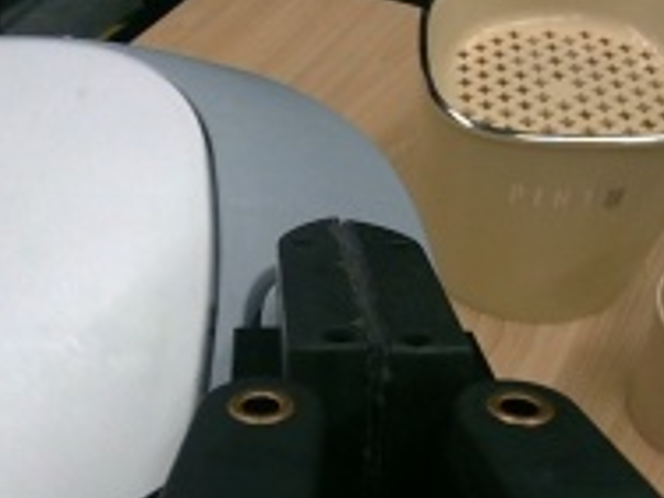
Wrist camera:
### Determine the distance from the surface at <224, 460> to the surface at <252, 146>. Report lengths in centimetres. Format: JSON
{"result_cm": 8.7}

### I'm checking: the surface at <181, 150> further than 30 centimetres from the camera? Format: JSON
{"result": false}

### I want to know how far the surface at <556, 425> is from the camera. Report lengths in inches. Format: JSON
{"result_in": 3.0}

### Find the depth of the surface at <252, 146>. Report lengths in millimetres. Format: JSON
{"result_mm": 147}

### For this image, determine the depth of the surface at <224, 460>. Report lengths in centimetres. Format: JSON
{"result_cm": 6.9}

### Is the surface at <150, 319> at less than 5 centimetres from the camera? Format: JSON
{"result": false}

